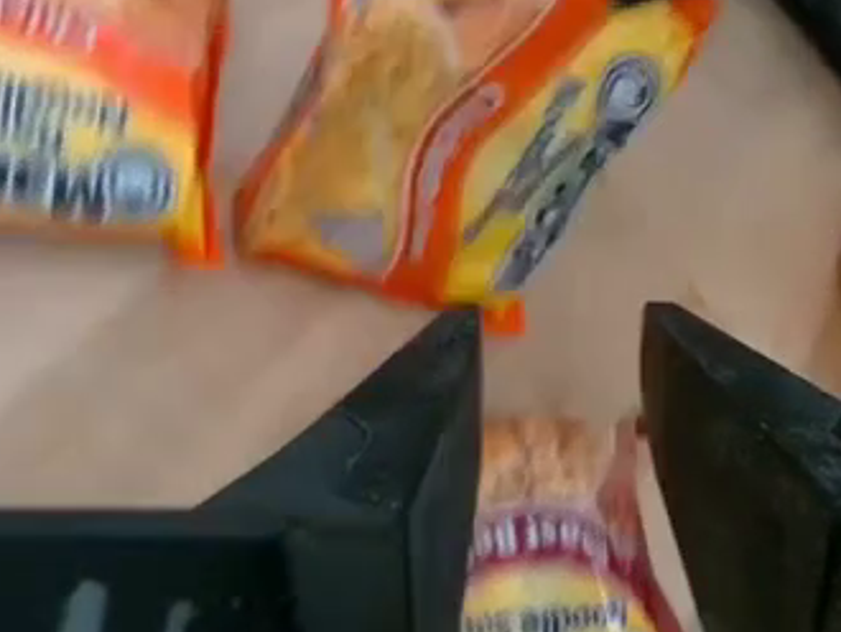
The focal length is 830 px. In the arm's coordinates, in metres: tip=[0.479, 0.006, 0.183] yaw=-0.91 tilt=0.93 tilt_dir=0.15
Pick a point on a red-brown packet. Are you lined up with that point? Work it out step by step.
Red-brown packet: at (546, 556)
Where the gripper would land, going straight down: (203, 480)
Gap right in the image ~ 0.094 m
Gap up in the image ~ -0.021 m
Image right, in the arm's axes = (cos(yaw), sin(yaw)) = (cos(-0.91), sin(-0.91)) = (0.614, -0.790)
Image up, in the arm's axes = (-sin(yaw), cos(yaw)) = (0.790, 0.614)
Move = gap right * image right + gap up * image up = 0.094 * (0.614, -0.790) + (-0.021) * (0.790, 0.614) = (0.041, -0.087) m
Target = tip + move = (0.479, 0.006) + (0.041, -0.087) = (0.520, -0.081) m
Distance to move = sqrt(0.041**2 + (-0.087)**2) = 0.096 m
Lined up (within 0.02 m)? 0.096 >= 0.02, so no
